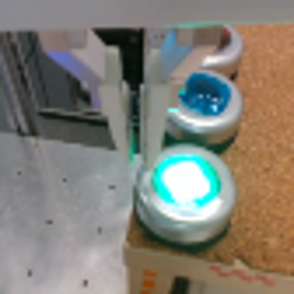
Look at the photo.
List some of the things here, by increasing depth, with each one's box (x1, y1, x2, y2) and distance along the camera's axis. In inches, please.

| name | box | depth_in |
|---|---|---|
| round silver push light | [133, 144, 234, 245] | 9.2 |
| round silver push light | [168, 70, 242, 144] | 11.0 |
| round silver push light | [203, 24, 245, 77] | 12.7 |

